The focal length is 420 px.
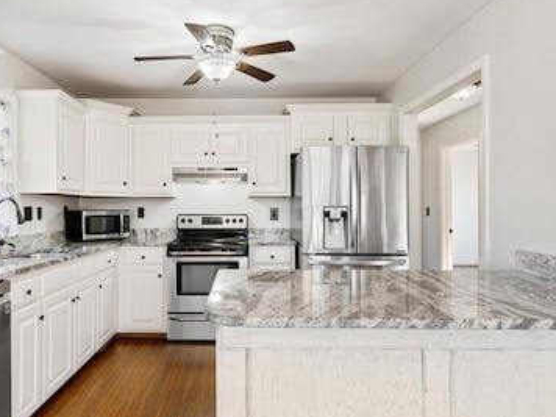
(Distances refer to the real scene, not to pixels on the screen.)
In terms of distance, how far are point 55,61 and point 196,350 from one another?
277cm

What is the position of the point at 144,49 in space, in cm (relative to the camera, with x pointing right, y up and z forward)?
(-102, 120, 305)

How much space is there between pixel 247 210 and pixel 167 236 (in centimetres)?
93

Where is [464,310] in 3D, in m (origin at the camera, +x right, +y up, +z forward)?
(0.60, -0.33, 1.43)

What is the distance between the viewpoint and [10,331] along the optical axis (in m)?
2.05

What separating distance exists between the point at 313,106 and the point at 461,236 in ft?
16.0

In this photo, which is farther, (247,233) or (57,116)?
(247,233)

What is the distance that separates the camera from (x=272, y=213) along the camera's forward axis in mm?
4606

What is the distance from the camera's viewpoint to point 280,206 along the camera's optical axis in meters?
4.62

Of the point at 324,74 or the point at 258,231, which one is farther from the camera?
the point at 258,231

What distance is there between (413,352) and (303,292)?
433mm

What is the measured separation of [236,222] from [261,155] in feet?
2.58

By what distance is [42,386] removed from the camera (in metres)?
2.42

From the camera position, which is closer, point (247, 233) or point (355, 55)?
point (355, 55)

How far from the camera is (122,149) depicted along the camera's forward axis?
408 cm

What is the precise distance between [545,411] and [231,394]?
108 centimetres

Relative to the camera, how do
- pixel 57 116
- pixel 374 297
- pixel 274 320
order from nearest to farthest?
pixel 274 320 < pixel 374 297 < pixel 57 116

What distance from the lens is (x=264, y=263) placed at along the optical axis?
400 cm

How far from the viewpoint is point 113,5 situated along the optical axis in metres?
2.36

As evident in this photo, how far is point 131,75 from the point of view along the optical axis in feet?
12.1

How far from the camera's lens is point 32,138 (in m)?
3.22

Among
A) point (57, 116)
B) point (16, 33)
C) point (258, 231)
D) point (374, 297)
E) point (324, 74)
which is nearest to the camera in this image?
point (374, 297)

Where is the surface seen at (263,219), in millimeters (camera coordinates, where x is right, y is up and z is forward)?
(-192, -123, 4601)
